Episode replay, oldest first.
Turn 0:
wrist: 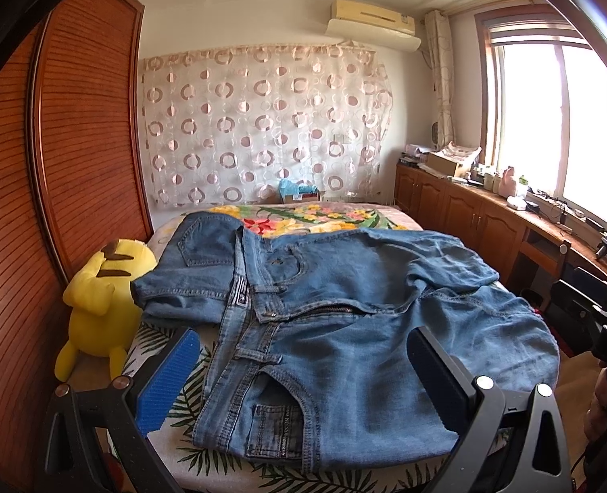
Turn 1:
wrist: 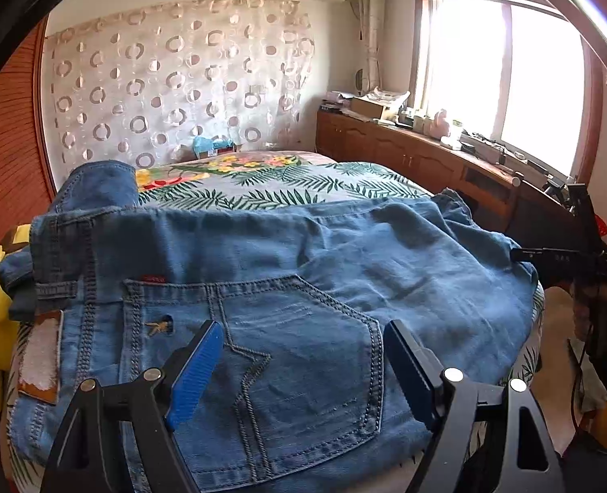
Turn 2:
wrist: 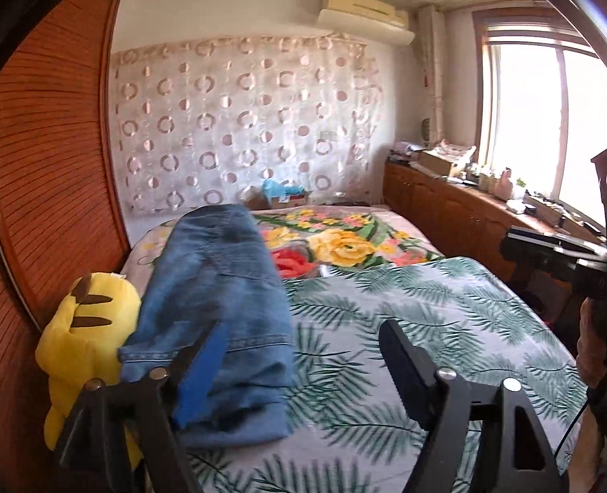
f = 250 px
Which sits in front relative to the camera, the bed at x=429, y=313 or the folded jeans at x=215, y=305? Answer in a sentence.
Comparing the bed at x=429, y=313 and the folded jeans at x=215, y=305, the smaller distance from the camera belongs to the folded jeans.
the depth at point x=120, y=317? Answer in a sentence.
Point x=120, y=317 appears at a camera distance of 42 cm.
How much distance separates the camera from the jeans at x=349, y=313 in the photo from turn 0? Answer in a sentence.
The distance from the camera to the jeans at x=349, y=313 in the photo from turn 0 is 31 cm.
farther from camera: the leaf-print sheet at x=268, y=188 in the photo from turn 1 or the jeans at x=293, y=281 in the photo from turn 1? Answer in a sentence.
Looking at the leaf-print sheet at x=268, y=188 in the photo from turn 1 and the jeans at x=293, y=281 in the photo from turn 1, the one further back is the leaf-print sheet.
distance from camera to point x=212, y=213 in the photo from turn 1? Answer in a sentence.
Looking through the camera, point x=212, y=213 in the photo from turn 1 is about 21 cm away.
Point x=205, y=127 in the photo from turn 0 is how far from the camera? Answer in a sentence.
Looking through the camera, point x=205, y=127 in the photo from turn 0 is about 175 cm away.
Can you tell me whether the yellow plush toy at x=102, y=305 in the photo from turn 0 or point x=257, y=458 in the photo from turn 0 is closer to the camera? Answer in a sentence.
Of the yellow plush toy at x=102, y=305 in the photo from turn 0 and point x=257, y=458 in the photo from turn 0, the one in front from the camera's view is point x=257, y=458 in the photo from turn 0.
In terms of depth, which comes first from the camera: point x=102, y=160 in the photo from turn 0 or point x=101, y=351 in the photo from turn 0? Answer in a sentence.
Weighing point x=102, y=160 in the photo from turn 0 against point x=101, y=351 in the photo from turn 0 for camera distance, the nearer is point x=101, y=351 in the photo from turn 0.
